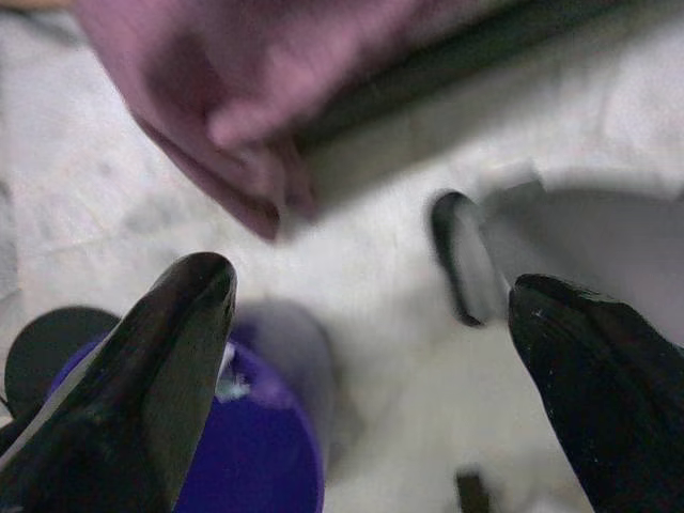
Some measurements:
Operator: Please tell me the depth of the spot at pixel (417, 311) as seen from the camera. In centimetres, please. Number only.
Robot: 60.7
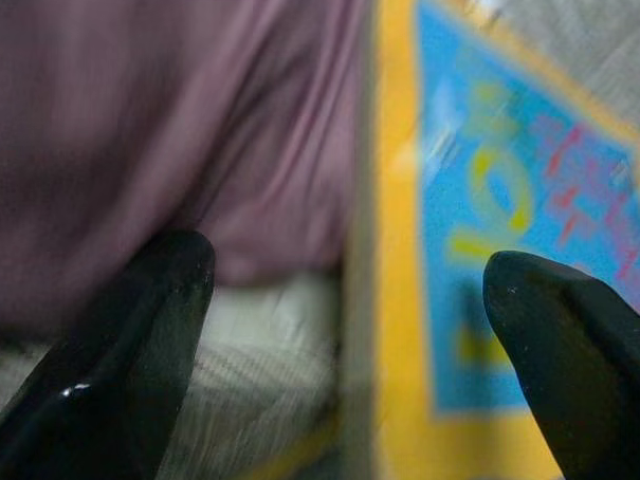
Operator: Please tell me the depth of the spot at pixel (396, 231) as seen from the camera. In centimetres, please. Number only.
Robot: 10.5
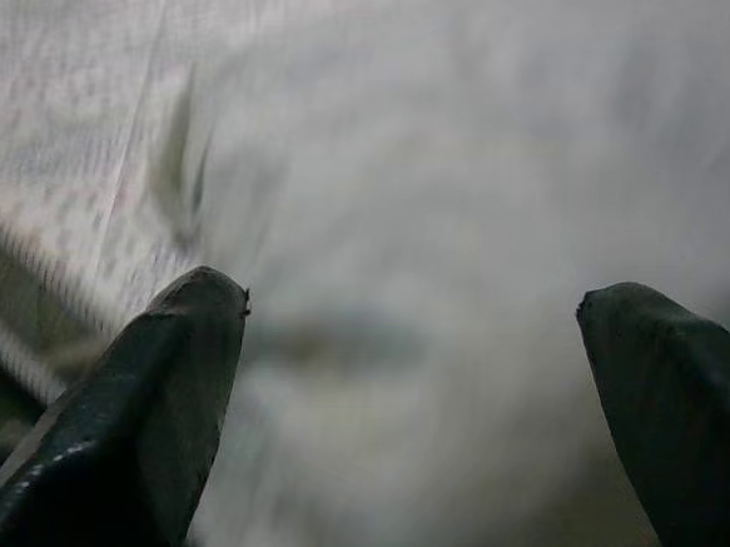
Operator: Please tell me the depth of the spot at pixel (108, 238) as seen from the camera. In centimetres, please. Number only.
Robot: 34.0
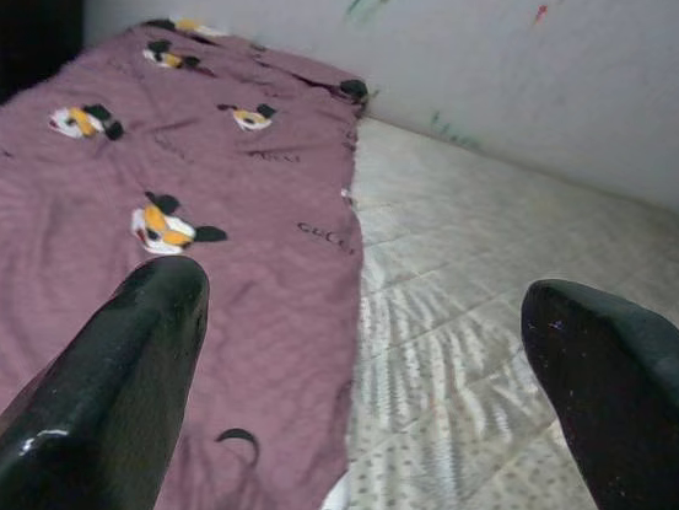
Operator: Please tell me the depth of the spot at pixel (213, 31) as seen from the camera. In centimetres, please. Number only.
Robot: 129.5
